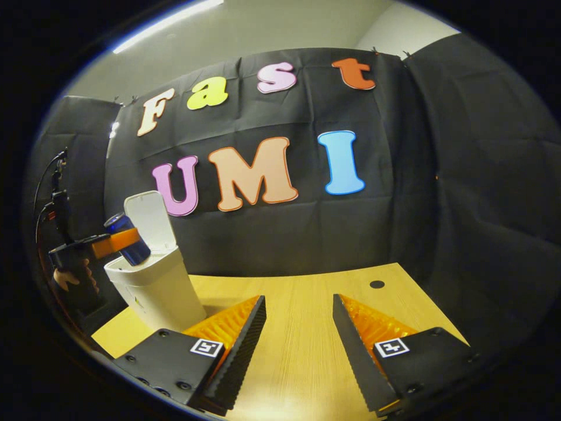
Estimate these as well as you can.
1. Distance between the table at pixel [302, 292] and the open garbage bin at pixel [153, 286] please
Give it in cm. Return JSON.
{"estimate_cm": 46.8}
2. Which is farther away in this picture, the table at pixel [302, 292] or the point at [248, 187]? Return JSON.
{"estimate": "point at [248, 187]"}
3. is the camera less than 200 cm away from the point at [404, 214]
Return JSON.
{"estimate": true}
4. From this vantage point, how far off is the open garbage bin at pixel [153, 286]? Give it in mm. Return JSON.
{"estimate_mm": 324}
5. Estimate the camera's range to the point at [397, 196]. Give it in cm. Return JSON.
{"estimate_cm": 69.3}
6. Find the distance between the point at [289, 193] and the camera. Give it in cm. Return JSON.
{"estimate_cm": 74.7}
